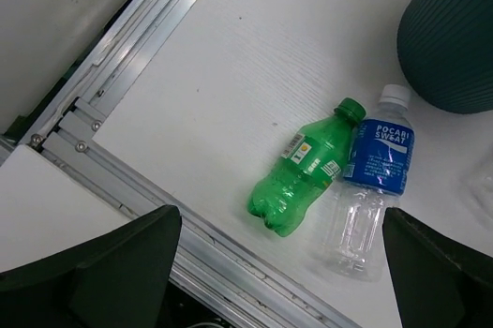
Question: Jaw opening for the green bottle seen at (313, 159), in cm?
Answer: ~5.8 cm.

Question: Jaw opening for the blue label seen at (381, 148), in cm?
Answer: ~6.0 cm.

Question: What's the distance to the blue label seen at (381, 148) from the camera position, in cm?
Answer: ~37.2 cm.

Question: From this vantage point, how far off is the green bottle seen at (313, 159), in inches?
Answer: ~14.3 in.

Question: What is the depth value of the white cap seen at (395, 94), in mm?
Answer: ~393 mm.

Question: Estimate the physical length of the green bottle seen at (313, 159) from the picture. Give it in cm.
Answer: ~15.7 cm.

